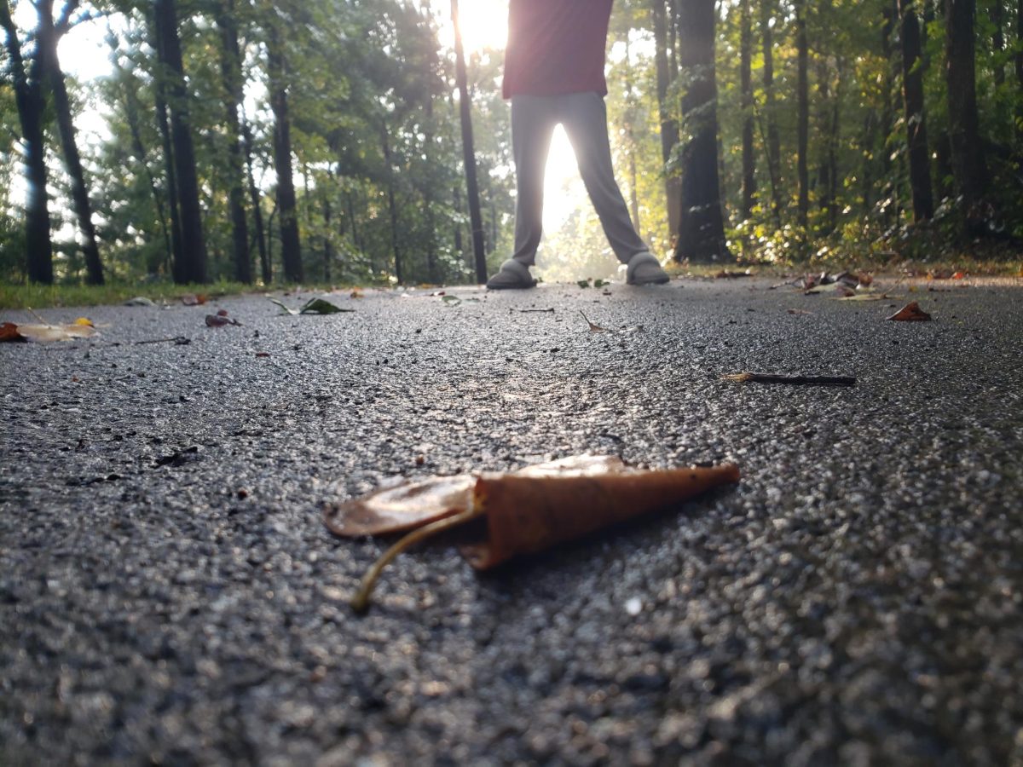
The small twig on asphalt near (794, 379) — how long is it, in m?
0.080 metres
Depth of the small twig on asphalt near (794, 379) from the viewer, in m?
0.621 metres
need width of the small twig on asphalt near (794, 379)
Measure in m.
0.005 metres
